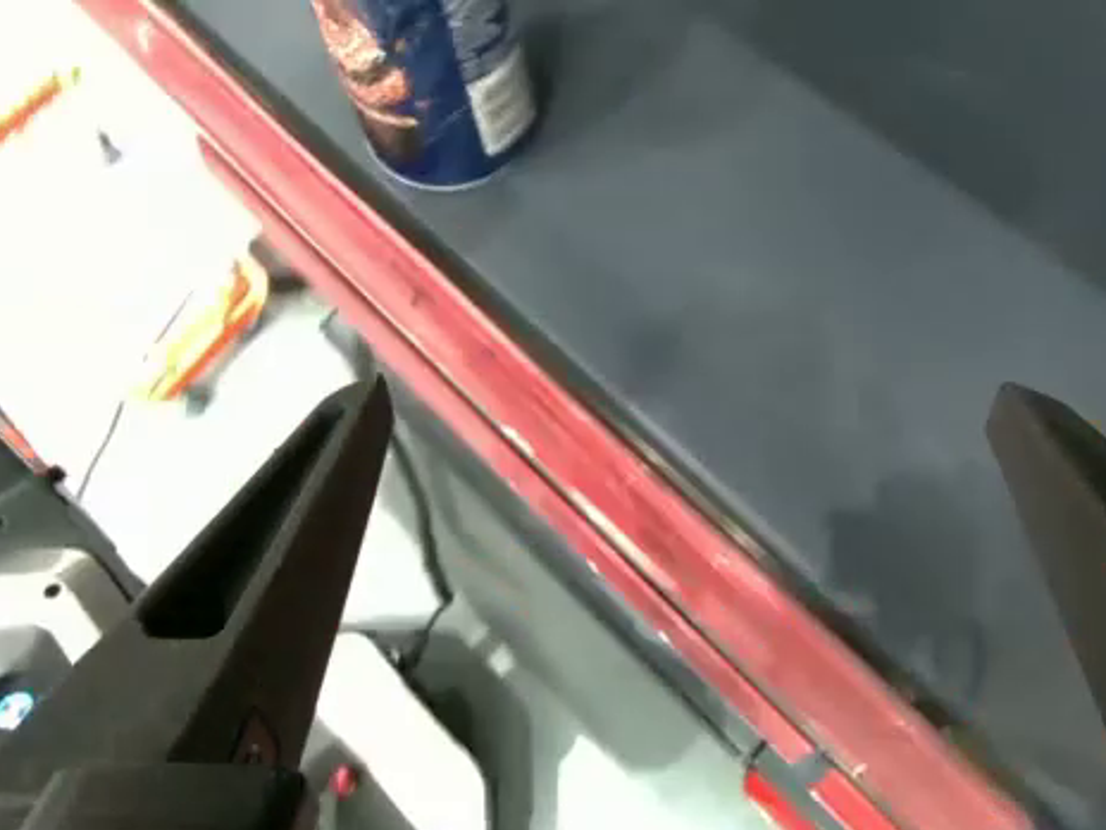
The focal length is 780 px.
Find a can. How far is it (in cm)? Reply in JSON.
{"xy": [430, 60], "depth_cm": 25.0}
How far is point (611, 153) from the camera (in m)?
0.302
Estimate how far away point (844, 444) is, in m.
0.258
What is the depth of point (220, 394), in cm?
129.9
